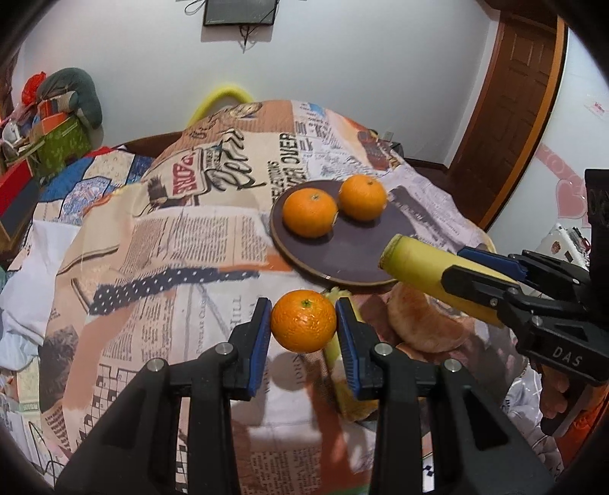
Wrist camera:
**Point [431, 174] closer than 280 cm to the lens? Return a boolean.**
True

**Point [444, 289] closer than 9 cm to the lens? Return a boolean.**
False

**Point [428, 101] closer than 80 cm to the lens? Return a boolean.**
False

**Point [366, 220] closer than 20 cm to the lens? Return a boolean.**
False

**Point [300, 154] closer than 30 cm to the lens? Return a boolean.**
False

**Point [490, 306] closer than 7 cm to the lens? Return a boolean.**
False

